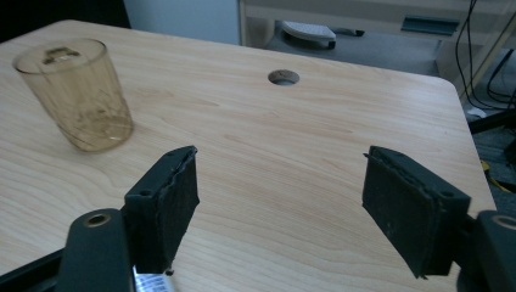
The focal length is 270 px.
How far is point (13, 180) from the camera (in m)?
0.27
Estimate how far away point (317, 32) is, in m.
1.71
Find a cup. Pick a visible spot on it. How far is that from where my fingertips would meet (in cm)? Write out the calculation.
Where the fingertips would meet: at (278, 166), depth ≈ 11.2 cm
Cup: at (65, 69), depth ≈ 22.8 cm
Ahead = object depth − fingertip depth = 22.8 − 11.2 = 11.6 cm
Right of the fingertips ≈ -17.6 cm
Down from the fingertips ≈ -7.5 cm
Straight-line distance = √(ahead² + right² + down²) = √(11.6² + (-17.6)² + (-7.5)²) = 22.4 cm
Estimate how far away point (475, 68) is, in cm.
119.4
